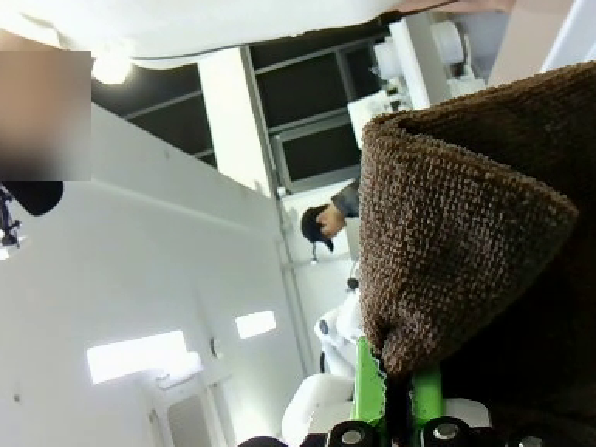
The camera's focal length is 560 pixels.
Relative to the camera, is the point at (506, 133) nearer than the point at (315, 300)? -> Yes.
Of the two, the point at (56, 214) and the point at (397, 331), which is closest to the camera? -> The point at (397, 331).
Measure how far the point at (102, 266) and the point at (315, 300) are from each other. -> 2.90 m.
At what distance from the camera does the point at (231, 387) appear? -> 3.86 m.
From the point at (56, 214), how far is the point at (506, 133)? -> 2.73 m.
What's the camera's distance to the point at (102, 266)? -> 2.82 m.
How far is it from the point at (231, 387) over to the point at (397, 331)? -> 3.94 m.
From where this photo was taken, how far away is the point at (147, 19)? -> 0.60 m.
